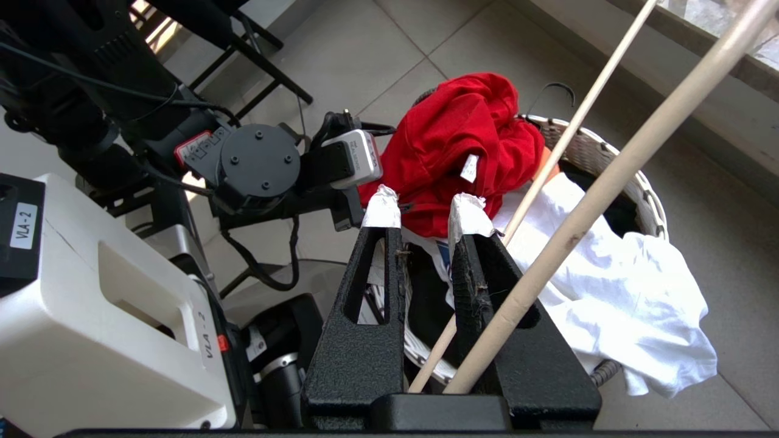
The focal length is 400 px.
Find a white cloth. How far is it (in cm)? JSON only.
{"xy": [621, 298], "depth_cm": 37.7}
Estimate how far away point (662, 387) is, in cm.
35.9
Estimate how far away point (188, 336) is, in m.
0.497
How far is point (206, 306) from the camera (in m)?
0.572
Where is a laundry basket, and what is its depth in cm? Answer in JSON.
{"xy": [591, 154], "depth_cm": 48.9}
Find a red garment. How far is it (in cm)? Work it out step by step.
Location: (461, 123)
Edge pixels: (410, 205), (517, 95)
Span in the image = sqrt((517 - 410)**2 + (205 - 95)**2) = 153 px
True span ~ 18.9 cm
Distance = focal length * true span / span in the image = 400 * 18.9 / 153 = 49.4 cm
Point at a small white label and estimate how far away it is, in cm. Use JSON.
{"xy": [22, 233], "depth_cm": 30.9}
